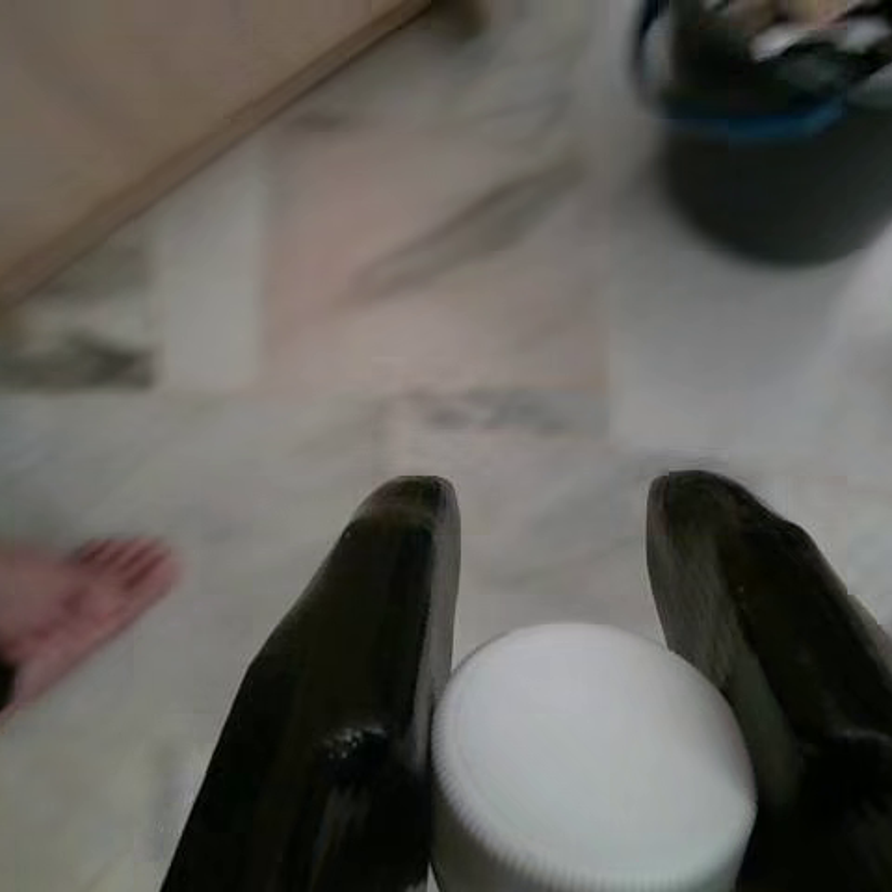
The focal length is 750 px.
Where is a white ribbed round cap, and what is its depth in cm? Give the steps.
Location: (593, 762)
Opposite edges: (433, 757), (747, 757)
Span in pixels = 747 - 433 = 314 px
True span: about 2.6 cm
Distance = focal length * true span / span in pixels = 750 * 2.6 / 314 = 6.2 cm
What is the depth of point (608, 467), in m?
0.659
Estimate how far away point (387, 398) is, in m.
0.727
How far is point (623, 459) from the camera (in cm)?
66.0
